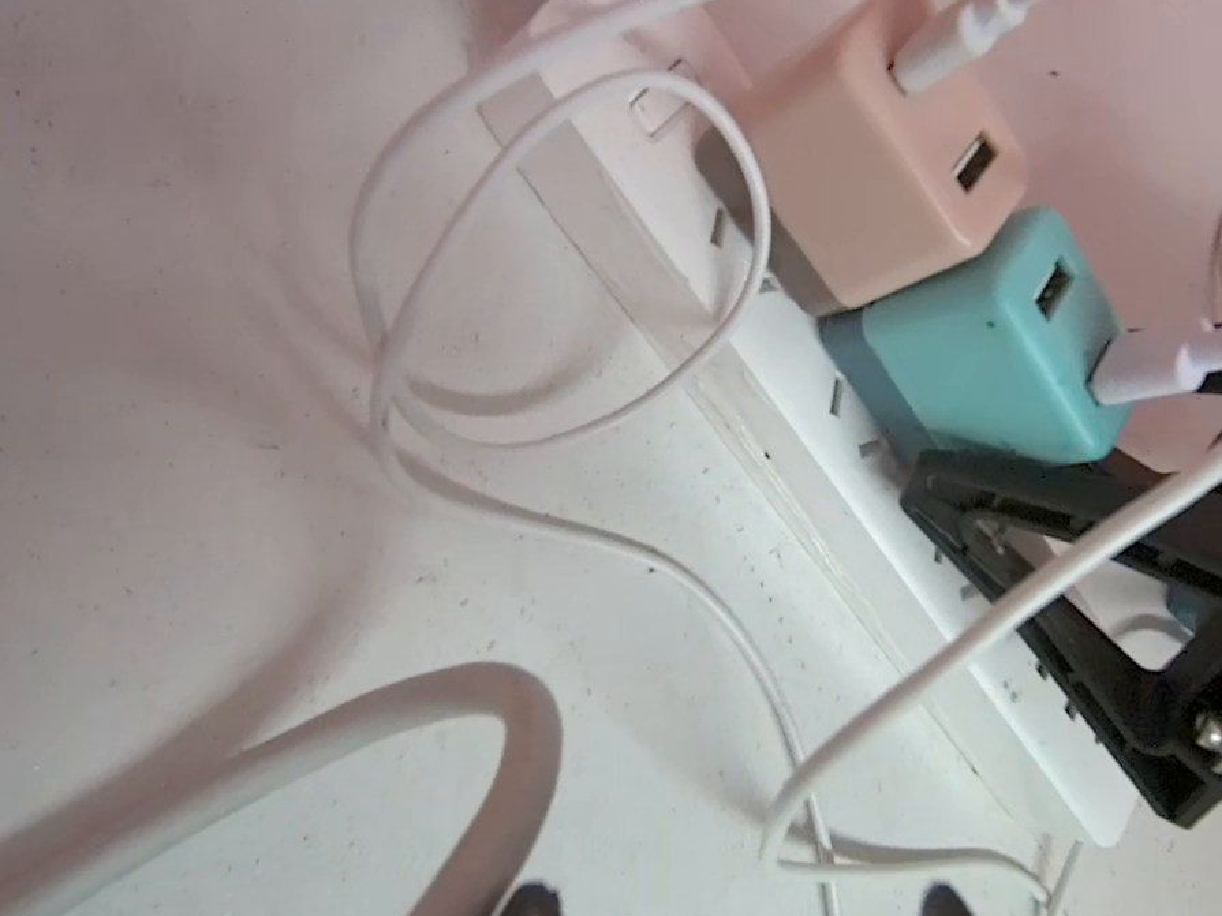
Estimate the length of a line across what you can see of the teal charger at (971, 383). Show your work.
True span ≈ 4.8 cm
Edges: (884, 431), (1111, 308)
Apparent span = √((1111 − 884)² + (431 − 308)²) = 258 px
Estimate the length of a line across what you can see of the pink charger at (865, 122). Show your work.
True span ≈ 4.1 cm
Edges: (829, 30), (927, 277)
Apparent span = √((927 − 829)² + (277 − 30)²) = 266 px
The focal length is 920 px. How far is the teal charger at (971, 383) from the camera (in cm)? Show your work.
Depth = focal length × true span ÷ apparent span = 920 × 4.8 ÷ 258 = 17.1 cm
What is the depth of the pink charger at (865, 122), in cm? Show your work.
Depth = focal length × true span ÷ apparent span = 920 × 4.1 ÷ 266 = 14.2 cm
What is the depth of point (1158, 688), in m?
0.178
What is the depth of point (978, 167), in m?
0.157
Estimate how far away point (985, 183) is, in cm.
15.5
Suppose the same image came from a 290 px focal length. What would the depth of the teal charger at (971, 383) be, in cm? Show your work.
Depth = focal length × true span ÷ apparent span = 290 × 4.8 ÷ 258 = 5.4 cm
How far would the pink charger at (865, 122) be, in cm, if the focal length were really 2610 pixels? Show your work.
Depth = focal length × true span ÷ apparent span = 2610 × 4.1 ÷ 266 = 40.2 cm
